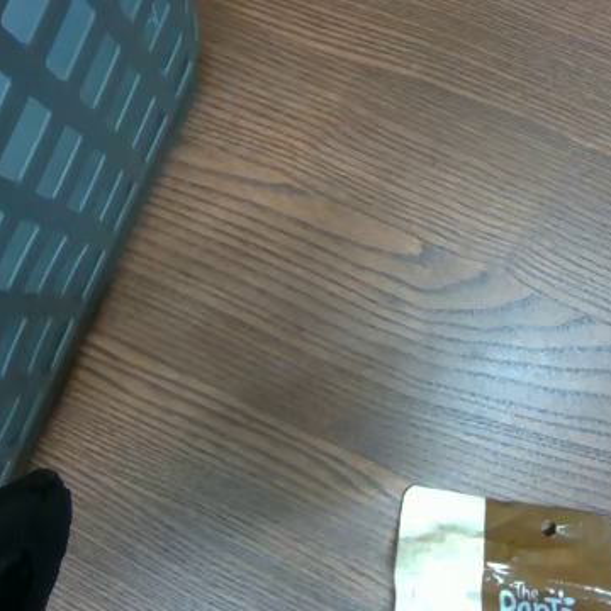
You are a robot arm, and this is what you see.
The fingertips would come level with the PanTree pouch @ (493, 554) after a forward move of 126 millimeters.
To line up with the PanTree pouch @ (493, 554), the gripper must shift right.
